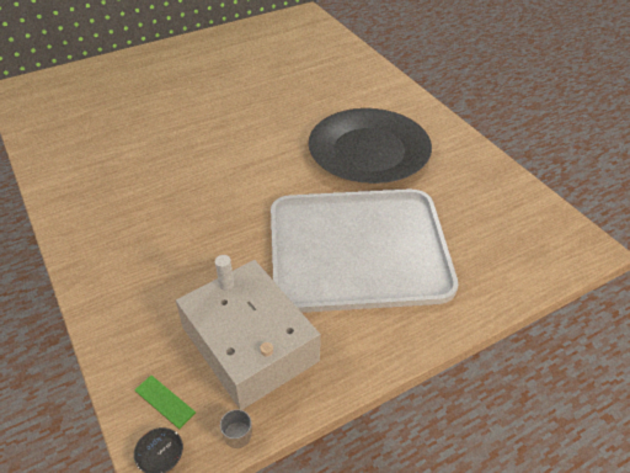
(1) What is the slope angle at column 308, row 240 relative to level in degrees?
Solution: 0
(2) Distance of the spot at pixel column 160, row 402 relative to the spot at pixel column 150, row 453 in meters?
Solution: 0.073
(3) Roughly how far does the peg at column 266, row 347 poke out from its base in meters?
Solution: 0.009
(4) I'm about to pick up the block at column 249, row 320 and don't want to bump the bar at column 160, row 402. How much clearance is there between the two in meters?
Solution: 0.051
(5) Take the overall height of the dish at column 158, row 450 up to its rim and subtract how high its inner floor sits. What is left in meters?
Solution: 0.013
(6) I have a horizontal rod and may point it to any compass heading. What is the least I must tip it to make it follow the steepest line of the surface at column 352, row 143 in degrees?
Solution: 0
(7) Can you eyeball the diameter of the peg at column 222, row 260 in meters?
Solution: 0.022
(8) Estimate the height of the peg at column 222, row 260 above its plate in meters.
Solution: 0.054
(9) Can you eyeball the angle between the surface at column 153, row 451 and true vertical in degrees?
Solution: 90
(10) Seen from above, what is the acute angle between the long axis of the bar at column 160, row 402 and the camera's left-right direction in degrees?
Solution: 39
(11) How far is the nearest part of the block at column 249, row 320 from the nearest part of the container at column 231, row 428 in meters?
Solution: 0.015
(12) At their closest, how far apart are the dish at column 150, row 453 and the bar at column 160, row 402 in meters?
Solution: 0.012
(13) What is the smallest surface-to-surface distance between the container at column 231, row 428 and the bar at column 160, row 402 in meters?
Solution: 0.049
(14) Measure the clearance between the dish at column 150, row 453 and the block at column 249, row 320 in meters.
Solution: 0.086
